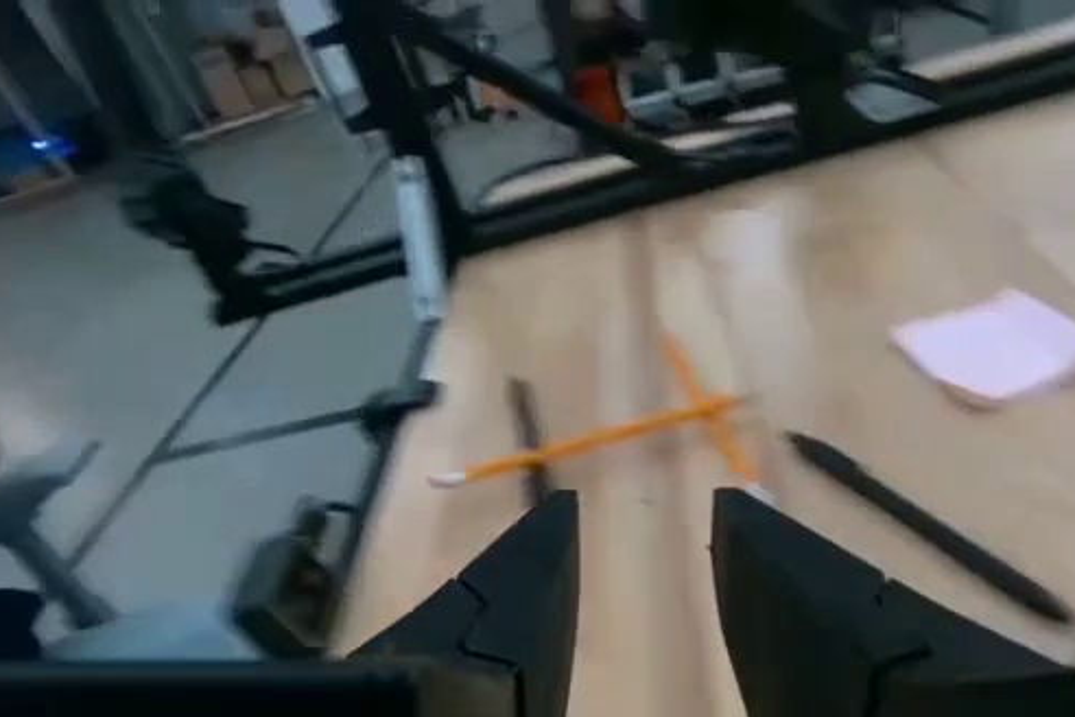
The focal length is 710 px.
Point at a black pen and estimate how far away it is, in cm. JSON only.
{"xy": [820, 455], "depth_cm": 34.1}
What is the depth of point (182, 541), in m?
1.945
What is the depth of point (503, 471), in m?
0.415
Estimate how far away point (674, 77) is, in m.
2.065
